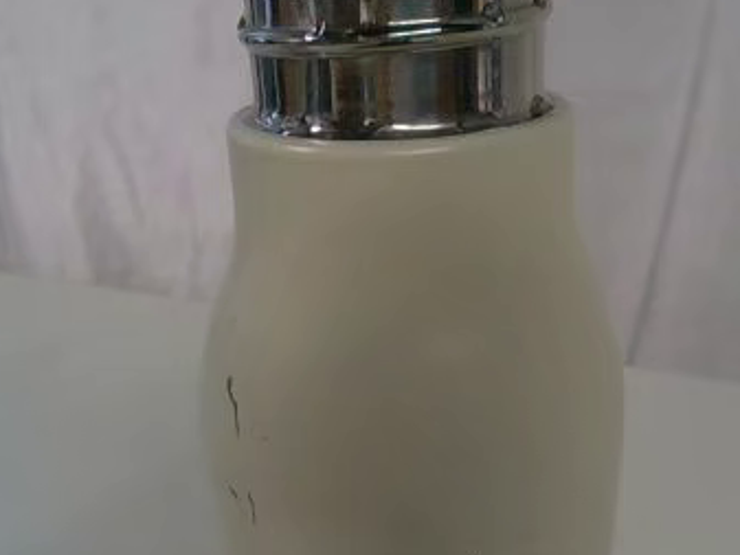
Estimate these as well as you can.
[request] Depth ordering question: the point at (209, 244) in front of the thermos at (411, 492) relative to the camera?
[reply] Nope.
[request] Please report the distance between the lens and the point at (279, 499). (Unit: inches)
[reply] Approx. 4.7 inches.
[request] What's the camera depth reading for the point at (49, 187)? (Unit: inches)
[reply] Approx. 27.1 inches.
[request] Estimate the distance from the camera to the point at (49, 205). (Unit: inches)
[reply] Approx. 27.4 inches.
[request] the depth at the point at (187, 198)? (Unit: inches)
[reply] Approx. 25.0 inches.
[request] What depth does the camera see the point at (99, 27) at? (Unit: inches)
[reply] Approx. 24.1 inches.
